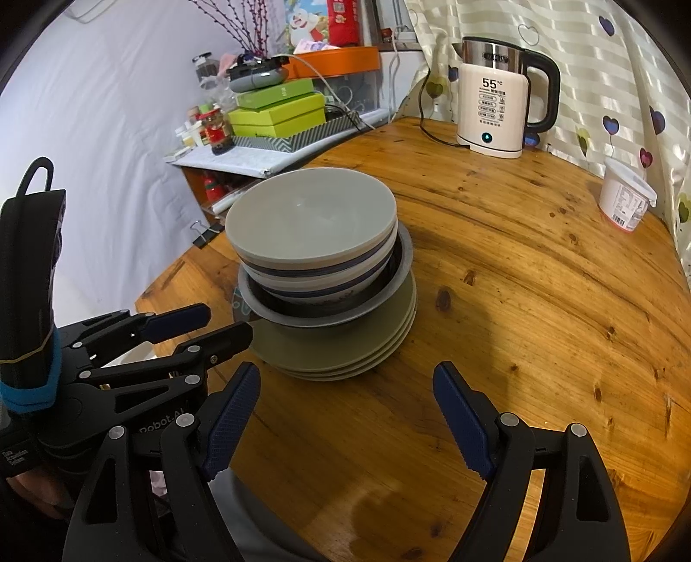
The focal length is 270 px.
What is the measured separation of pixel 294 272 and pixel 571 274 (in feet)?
0.935

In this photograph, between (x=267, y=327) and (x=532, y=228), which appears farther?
(x=532, y=228)

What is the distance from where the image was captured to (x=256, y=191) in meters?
0.183

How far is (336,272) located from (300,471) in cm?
13.7

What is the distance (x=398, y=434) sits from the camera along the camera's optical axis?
16.0 centimetres

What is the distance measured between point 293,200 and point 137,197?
3.413ft

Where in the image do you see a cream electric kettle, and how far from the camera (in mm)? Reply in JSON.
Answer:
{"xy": [497, 113], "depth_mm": 330}

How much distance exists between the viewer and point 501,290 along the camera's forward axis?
0.218 m

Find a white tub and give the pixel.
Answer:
[626,203]

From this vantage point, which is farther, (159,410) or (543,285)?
(543,285)

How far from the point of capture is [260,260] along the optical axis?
132 mm

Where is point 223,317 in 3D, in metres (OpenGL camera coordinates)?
(-0.122, -0.025, -0.247)

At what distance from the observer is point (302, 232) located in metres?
0.180

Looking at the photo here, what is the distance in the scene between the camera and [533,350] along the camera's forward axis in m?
0.176

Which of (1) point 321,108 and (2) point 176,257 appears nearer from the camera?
(1) point 321,108

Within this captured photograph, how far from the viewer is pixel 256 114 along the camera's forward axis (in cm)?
48.1

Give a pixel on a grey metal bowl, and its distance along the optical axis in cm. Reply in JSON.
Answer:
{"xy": [328, 314], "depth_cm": 15.5}

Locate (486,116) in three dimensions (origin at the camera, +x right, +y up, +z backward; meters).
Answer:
(0.254, 0.318, -0.347)

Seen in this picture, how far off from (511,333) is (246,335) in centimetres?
20.5

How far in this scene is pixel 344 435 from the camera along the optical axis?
0.165 m
